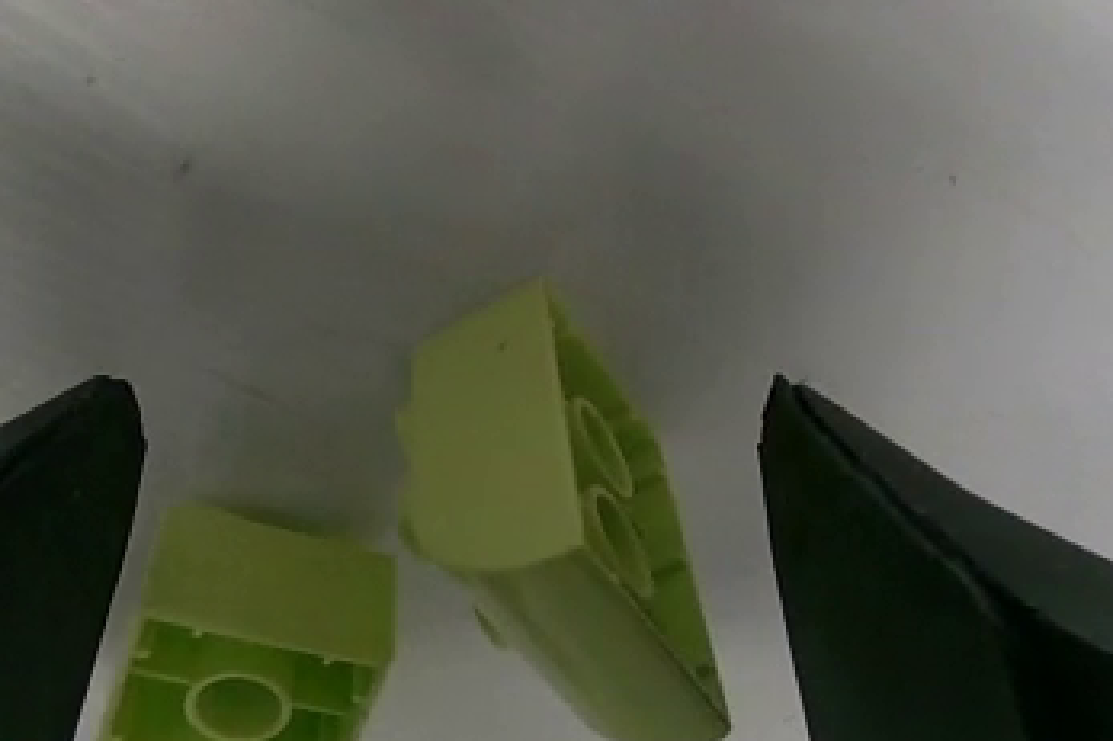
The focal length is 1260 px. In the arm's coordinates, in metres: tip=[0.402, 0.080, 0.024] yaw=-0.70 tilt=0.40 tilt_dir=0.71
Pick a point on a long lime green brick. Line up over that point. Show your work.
Long lime green brick: pixel (261, 652)
Going straight down, the gripper lands at: (448, 408)
Offset right in the image ≈ -0.025 m
Offset up in the image ≈ -0.031 m
Image right, in the arm's axes = (cos(yaw), sin(yaw)) = (cos(-0.70), sin(-0.70)) = (0.765, -0.644)
Image up, in the arm's axes = (-sin(yaw), cos(yaw)) = (0.644, 0.765)
Move = offset right × image right + offset up × image up = -0.025 × (0.765, -0.644) + (-0.031) × (0.644, 0.765) = (-0.039, -0.008) m
Goal = tip + move = (0.402, 0.080) + (-0.039, -0.008) = (0.363, 0.072) m
Length of the move = √((-0.039)² + (-0.008)²) = 0.040 m
Lined up already (within 0.02 m)? 0.040 ≥ 0.02, so no
